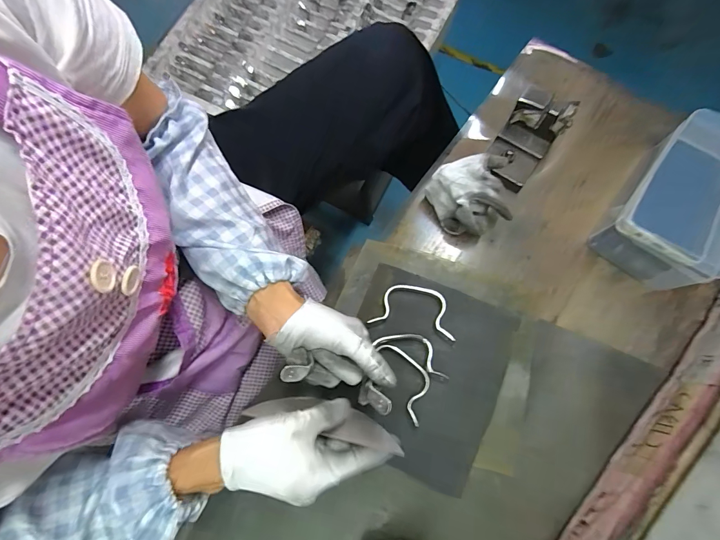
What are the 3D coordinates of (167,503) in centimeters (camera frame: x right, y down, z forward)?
(-14.9, 18.0, 28.0)

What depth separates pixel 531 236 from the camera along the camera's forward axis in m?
0.46

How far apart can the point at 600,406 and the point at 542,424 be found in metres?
0.07

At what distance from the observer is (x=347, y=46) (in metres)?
0.45

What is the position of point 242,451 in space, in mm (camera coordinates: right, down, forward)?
(-94, 144, 289)

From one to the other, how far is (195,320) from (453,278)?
297 mm

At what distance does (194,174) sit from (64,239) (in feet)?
0.58

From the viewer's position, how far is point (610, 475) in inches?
14.26

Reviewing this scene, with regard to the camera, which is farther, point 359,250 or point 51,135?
point 359,250

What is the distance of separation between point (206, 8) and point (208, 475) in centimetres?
101.0

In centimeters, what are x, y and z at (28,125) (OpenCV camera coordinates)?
(-17.6, -7.7, 19.2)

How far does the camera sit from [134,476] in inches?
10.97

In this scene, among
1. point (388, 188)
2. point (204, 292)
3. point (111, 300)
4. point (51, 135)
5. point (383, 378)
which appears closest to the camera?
point (51, 135)

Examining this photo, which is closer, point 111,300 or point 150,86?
point 111,300

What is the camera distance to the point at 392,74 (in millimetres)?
462

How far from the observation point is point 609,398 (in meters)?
0.40

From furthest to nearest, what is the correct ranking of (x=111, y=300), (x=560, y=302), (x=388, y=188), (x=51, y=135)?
1. (x=388, y=188)
2. (x=560, y=302)
3. (x=111, y=300)
4. (x=51, y=135)

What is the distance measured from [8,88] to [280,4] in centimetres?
84.8

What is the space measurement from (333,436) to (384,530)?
0.15 metres

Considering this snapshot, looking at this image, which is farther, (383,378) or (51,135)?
(383,378)

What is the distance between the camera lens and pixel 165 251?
0.967 ft

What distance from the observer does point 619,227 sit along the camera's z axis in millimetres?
395

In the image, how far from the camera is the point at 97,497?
28.6cm
